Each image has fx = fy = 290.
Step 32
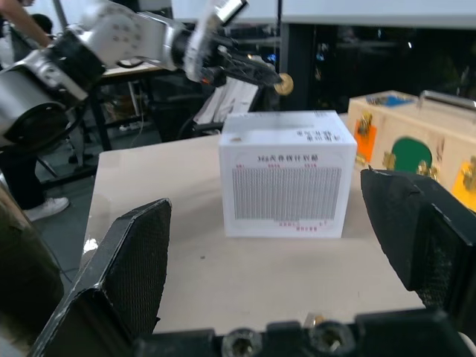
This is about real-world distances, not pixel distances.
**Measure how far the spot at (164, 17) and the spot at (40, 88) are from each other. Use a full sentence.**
The real-world distance between the spot at (164, 17) and the spot at (40, 88) is approximately 17.7 cm.

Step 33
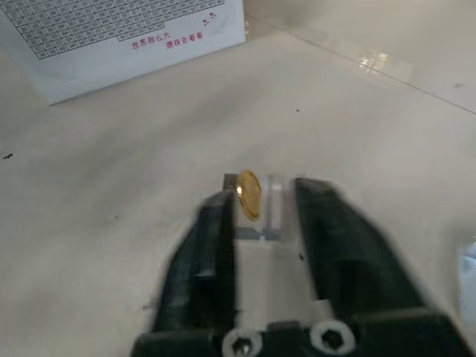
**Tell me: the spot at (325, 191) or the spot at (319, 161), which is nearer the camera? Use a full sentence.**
Between the spot at (325, 191) and the spot at (319, 161), the one that comes first in depth is the spot at (325, 191).

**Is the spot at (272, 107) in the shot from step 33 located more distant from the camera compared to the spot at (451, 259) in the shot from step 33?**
Yes.

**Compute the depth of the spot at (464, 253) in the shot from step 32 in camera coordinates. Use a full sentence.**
The spot at (464, 253) in the shot from step 32 is at a depth of 6.2 cm.

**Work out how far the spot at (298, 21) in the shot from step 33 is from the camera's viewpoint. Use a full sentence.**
Along the camera's viewing axis, the spot at (298, 21) in the shot from step 33 is 24.6 cm out.

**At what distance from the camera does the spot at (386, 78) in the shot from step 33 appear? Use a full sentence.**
Looking through the camera, the spot at (386, 78) in the shot from step 33 is about 20.1 cm away.

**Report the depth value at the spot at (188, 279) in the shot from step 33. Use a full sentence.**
The spot at (188, 279) in the shot from step 33 has a depth from the camera of 6.6 cm.

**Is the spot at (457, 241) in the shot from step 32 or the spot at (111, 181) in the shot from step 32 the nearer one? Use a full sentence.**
Looking at the spot at (457, 241) in the shot from step 32 and the spot at (111, 181) in the shot from step 32, the camera sits closer to the spot at (457, 241) in the shot from step 32.

